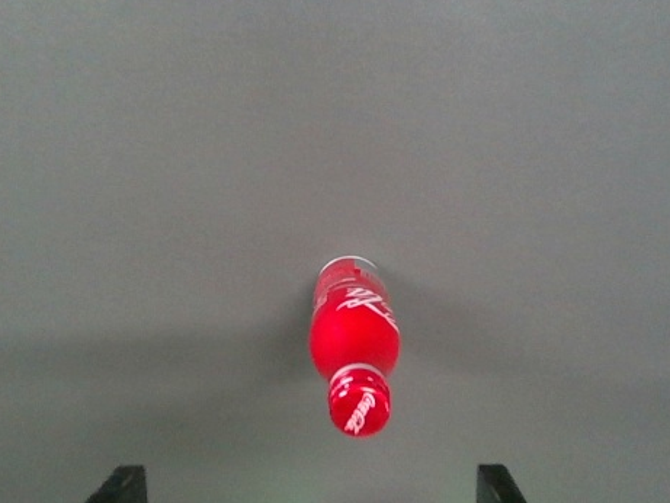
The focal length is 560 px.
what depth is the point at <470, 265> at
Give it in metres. 0.417 m
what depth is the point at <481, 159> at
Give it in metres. 0.399 m
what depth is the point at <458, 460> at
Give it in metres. 0.455 m
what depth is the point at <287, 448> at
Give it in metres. 0.450 m
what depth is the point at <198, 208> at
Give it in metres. 0.403 m
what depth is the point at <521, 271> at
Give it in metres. 0.419 m
